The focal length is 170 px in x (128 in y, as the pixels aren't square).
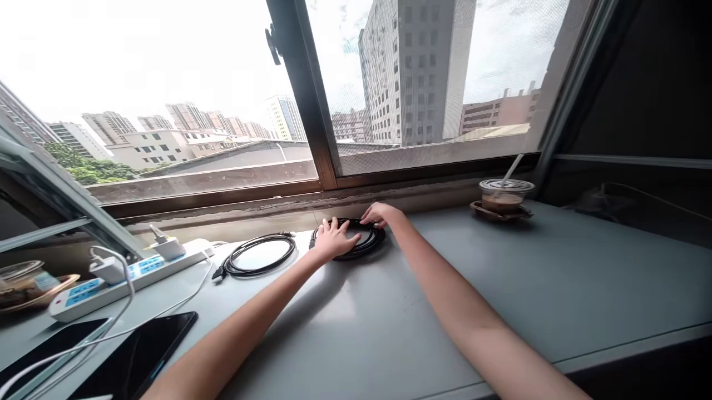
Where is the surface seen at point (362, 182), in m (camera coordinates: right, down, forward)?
(0.021, -0.076, 0.541)

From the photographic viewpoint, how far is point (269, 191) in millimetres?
608

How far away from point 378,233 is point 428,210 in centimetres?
24.8

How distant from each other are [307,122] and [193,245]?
1.625 ft

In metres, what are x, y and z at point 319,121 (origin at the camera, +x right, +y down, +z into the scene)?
(-0.086, -0.256, 0.423)

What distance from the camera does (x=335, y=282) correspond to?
0.308 m

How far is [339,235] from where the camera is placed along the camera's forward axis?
1.178 feet

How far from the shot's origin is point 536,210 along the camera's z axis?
1.587 feet

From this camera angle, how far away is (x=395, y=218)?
31.6cm

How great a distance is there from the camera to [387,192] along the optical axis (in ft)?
1.745

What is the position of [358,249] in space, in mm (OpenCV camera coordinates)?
(5, 130, 352)

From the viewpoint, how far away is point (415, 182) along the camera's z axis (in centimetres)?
54.0

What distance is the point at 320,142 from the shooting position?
44.5 cm

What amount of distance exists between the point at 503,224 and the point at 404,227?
0.323 metres

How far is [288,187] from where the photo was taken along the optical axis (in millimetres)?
612
